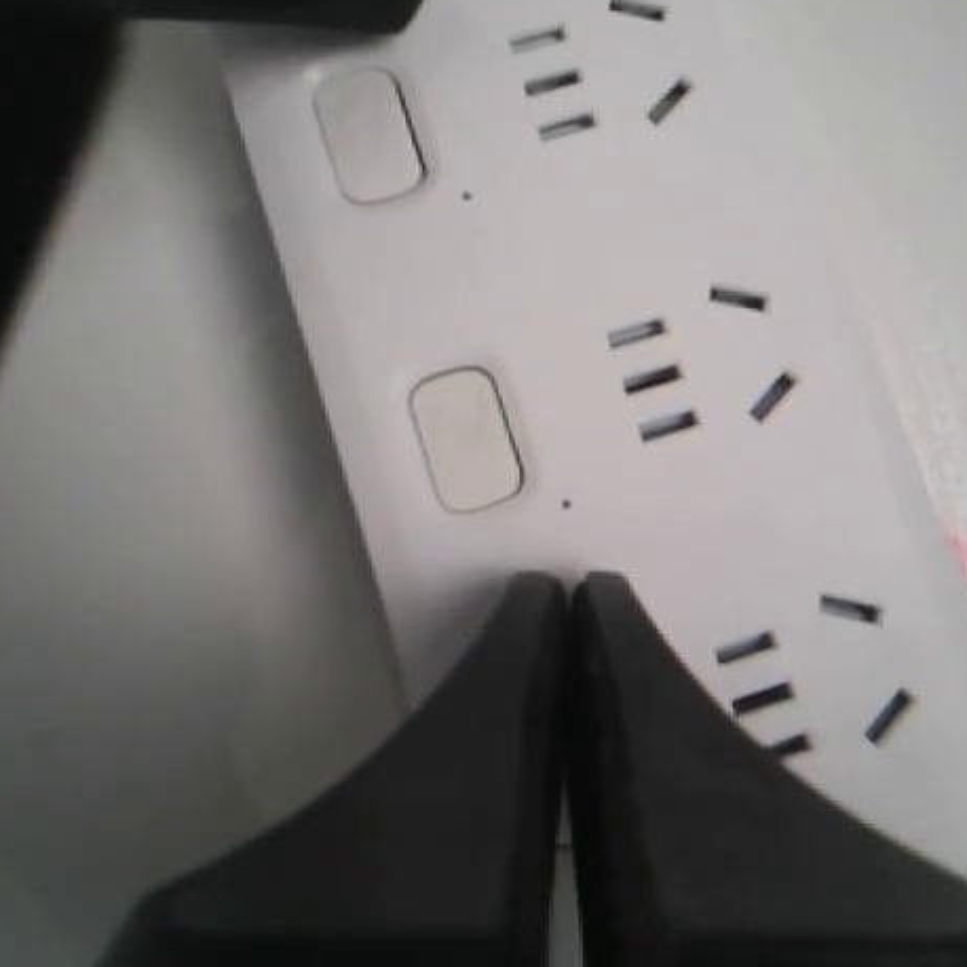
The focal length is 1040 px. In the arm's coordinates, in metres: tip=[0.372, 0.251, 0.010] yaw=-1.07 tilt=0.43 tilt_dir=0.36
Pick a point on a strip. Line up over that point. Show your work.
Strip: pixel (725, 503)
Spot straight below the gripper: (548, 670)
Offset right in the image ≈ 0.017 m
Offset up in the image ≈ 0.024 m
Image right, in the arm's axes = (cos(yaw), sin(yaw)) = (cos(-1.07), sin(-1.07)) = (0.480, -0.877)
Image up, in the arm's axes = (-sin(yaw), cos(yaw)) = (0.877, 0.480)
Move = offset right × image right + offset up × image up = 0.017 × (0.480, -0.877) + 0.024 × (0.877, 0.480) = (0.029, -0.003) m
Target = tip + move = (0.372, 0.251) + (0.029, -0.003) = (0.401, 0.248) m
Length of the move = √(0.029² + (-0.003)²) = 0.029 m
Lined up before the move (within 0.02 m)? 0.029 ≥ 0.02, so no
